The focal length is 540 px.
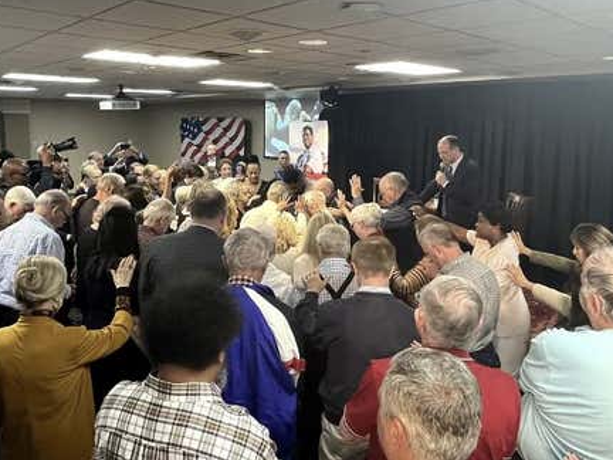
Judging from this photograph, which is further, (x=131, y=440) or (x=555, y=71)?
(x=555, y=71)

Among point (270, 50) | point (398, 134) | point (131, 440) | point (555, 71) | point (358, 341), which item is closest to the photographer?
point (131, 440)

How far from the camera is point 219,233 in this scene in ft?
9.28

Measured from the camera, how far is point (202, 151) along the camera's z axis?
12364 millimetres

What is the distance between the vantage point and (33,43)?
423 cm

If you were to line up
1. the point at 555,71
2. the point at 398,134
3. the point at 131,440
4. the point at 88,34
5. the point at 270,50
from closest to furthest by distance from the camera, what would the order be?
the point at 131,440
the point at 88,34
the point at 270,50
the point at 555,71
the point at 398,134

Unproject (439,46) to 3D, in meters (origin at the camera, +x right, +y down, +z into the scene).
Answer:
(1.05, -1.47, 4.47)

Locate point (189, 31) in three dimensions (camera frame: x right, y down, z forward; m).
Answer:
(-0.83, -1.39, 3.79)

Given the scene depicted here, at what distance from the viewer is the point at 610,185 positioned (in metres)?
6.54

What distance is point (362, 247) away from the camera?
2.15 m

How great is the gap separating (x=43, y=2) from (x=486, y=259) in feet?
9.53

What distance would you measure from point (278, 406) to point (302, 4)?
7.14 feet

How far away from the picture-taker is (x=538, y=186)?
23.6ft

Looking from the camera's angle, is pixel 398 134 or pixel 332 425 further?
pixel 398 134

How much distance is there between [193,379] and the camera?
119 cm

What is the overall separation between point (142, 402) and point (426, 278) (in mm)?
2107

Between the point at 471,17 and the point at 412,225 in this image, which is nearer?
the point at 471,17

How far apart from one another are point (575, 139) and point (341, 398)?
233 inches

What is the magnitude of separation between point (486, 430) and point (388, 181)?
3371mm

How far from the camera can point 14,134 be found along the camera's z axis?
11.5m

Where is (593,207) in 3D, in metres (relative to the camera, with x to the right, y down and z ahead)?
(3.39, -0.25, 6.69)

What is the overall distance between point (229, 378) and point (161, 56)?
3890 millimetres

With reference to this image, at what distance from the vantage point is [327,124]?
943 cm
